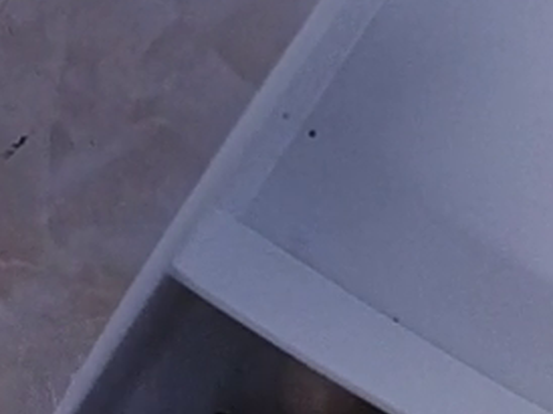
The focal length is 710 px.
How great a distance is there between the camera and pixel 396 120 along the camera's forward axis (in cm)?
9.4

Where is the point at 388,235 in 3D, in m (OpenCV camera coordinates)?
(0.015, 0.004, 0.096)

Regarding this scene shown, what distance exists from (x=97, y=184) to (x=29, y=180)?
0.011m

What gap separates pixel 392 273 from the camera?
0.097 m

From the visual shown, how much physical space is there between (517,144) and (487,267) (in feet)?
0.057

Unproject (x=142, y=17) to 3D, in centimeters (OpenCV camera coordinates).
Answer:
(-1.9, -2.6, 9.7)

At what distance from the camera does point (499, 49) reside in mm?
91

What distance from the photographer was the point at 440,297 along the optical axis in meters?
0.096

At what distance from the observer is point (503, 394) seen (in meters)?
0.097

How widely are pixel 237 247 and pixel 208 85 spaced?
0.022 m

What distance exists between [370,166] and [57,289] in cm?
5.0

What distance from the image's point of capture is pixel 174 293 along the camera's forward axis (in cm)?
10.0

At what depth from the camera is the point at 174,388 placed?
4.04 inches

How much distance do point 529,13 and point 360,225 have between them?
0.037 m

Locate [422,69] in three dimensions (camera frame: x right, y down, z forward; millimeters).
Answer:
(20, -18, 93)

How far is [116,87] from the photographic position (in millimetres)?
99

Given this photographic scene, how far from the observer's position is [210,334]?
0.101 m

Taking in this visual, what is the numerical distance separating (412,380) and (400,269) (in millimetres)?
15
